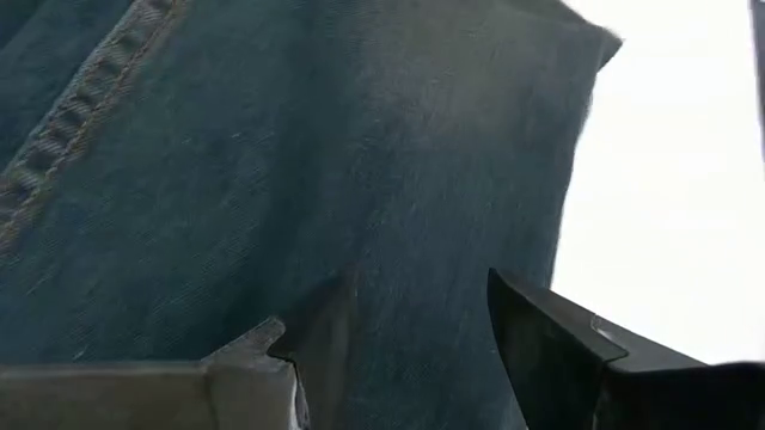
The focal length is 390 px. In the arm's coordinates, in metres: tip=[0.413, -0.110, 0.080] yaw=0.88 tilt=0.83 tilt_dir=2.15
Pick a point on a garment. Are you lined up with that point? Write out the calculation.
Garment: at (306, 139)
Spot straight below the gripper: (394, 304)
Gap right in the image ≈ -0.034 m
Gap up in the image ≈ 0.061 m
Image right, in the arm's axes = (cos(yaw), sin(yaw)) = (cos(0.88), sin(0.88)) = (0.637, 0.771)
Image up, in the arm's axes = (-sin(yaw), cos(yaw)) = (-0.771, 0.637)
Move = gap right * image right + gap up * image up = -0.034 * (0.637, 0.771) + 0.061 * (-0.771, 0.637) = (-0.069, 0.013) m
Target = tip + move = (0.413, -0.110) + (-0.069, 0.013) = (0.344, -0.097) m
Length of the move = sqrt((-0.069)^2 + 0.013^2) = 0.070 m
Lined up (within 0.02 m)? 0.070 >= 0.02, so no
